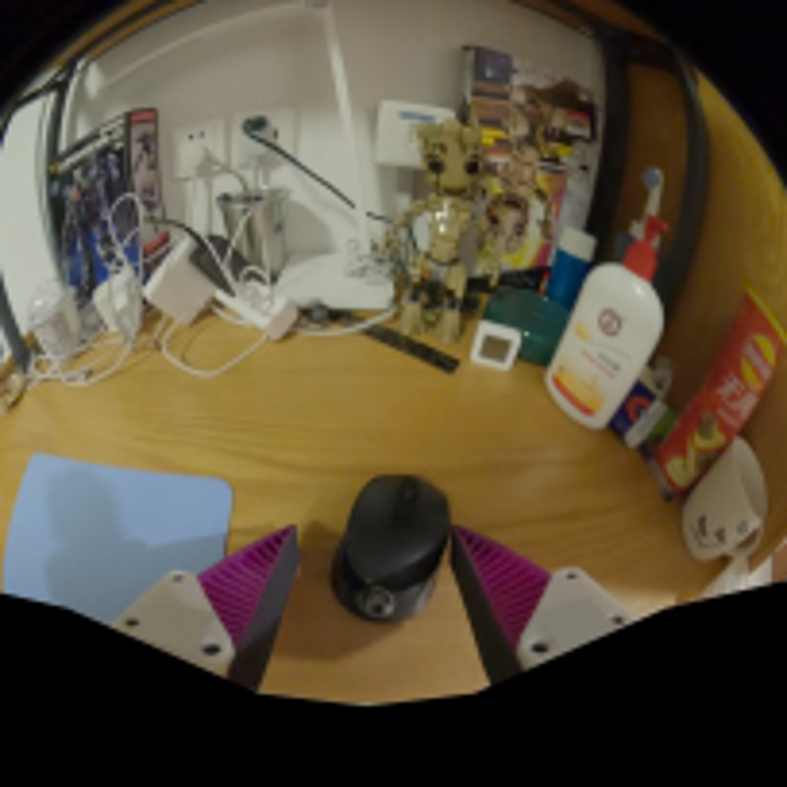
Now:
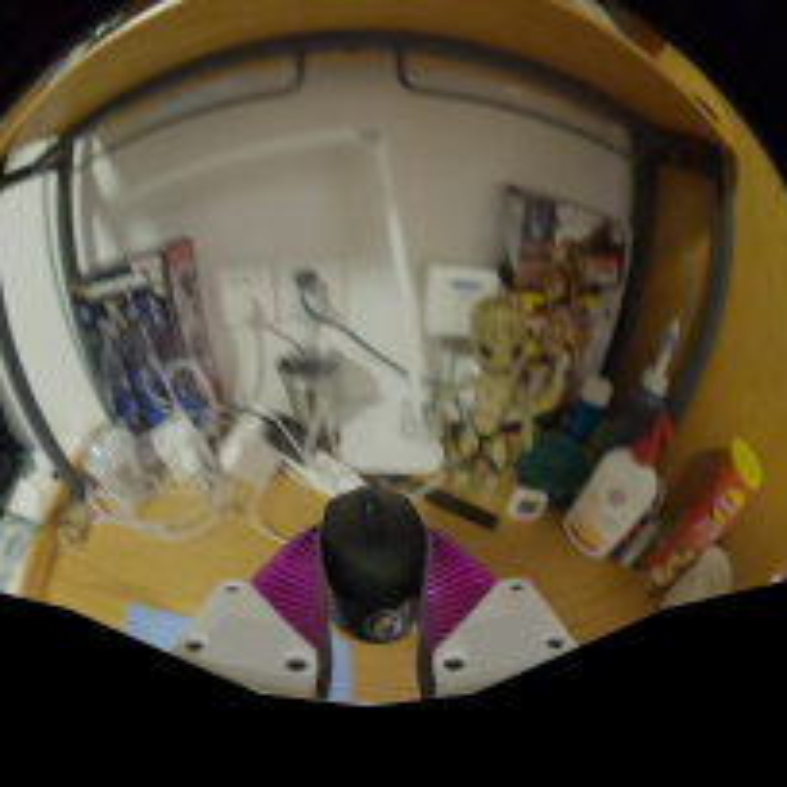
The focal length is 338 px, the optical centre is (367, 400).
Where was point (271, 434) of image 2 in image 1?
[198, 255]
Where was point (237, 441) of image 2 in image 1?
[163, 267]
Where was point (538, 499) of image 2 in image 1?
[508, 337]
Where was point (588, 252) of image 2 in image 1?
[552, 102]
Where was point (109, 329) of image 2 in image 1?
[72, 194]
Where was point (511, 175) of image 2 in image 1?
[466, 41]
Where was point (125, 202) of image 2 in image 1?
[105, 94]
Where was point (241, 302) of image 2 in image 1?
[192, 152]
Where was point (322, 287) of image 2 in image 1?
[272, 130]
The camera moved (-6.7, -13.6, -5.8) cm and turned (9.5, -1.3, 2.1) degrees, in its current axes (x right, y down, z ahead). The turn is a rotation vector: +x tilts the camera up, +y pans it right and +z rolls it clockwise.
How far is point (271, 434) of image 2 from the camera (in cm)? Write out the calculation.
Same point in image 1: (198, 255)
Lens distortion: too large to triangulate
Depth by eye: about 38.7 cm
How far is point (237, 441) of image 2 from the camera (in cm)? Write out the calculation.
Same point in image 1: (163, 267)
Lens distortion: too large to triangulate
Depth by eye: about 38.5 cm
